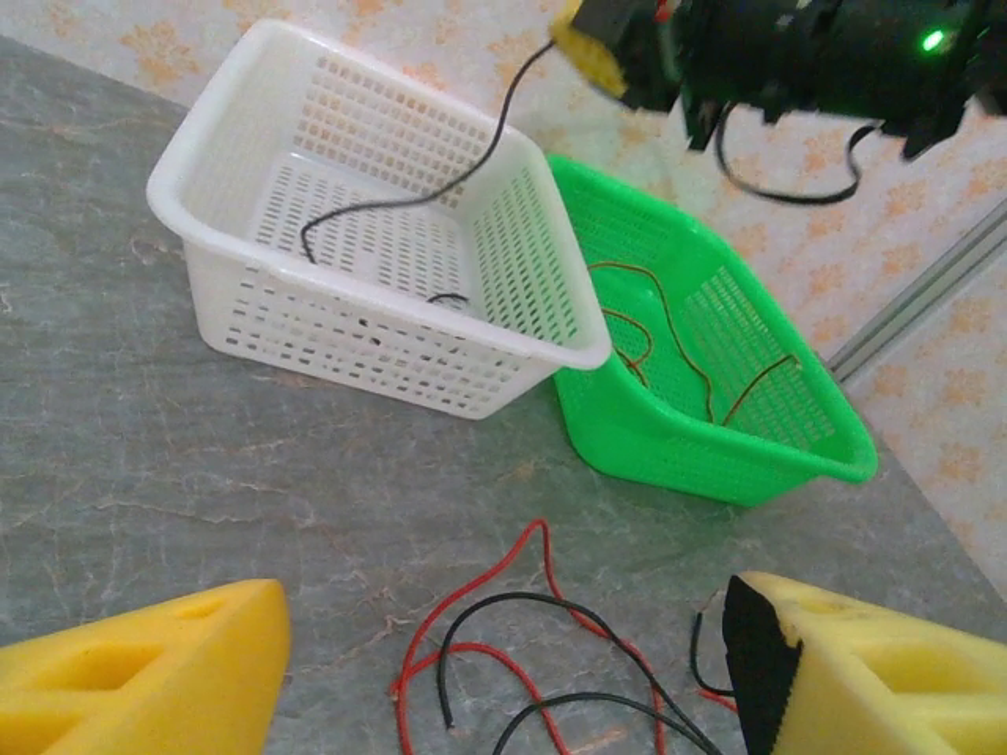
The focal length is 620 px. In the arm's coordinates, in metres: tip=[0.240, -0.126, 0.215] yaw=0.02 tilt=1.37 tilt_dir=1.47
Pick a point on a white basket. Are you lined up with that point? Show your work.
White basket: at (346, 323)
Spot straight below the gripper: below the picture
Gap right in the picture ~ -0.026 m
Gap up in the picture ~ 0.226 m
Picture right, in the arm's axes = (cos(yaw), sin(yaw)) = (cos(0.02), sin(0.02)) = (1.000, 0.020)
Picture up, in the arm's axes = (-sin(yaw), cos(yaw)) = (-0.020, 1.000)
Move = gap right * picture right + gap up * picture up = -0.026 * (1.000, 0.020) + 0.226 * (-0.020, 1.000) = (-0.031, 0.225) m
Goal = tip + move = (0.240, -0.126) + (-0.031, 0.225) = (0.209, 0.099) m
Distance to move = sqrt((-0.031)**2 + 0.225**2) = 0.227 m
Lined up (within 0.02 m)? 0.227 >= 0.02, so no
